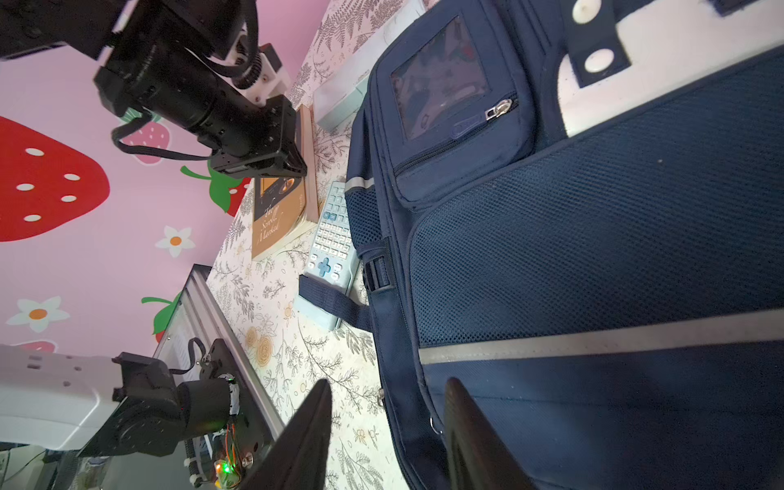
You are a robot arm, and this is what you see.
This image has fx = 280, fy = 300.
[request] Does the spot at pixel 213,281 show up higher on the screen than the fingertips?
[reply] Yep
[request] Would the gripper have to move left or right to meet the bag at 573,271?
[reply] Right
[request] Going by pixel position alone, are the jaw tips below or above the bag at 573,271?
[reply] Below
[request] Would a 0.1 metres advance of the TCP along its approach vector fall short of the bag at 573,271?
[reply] Nope
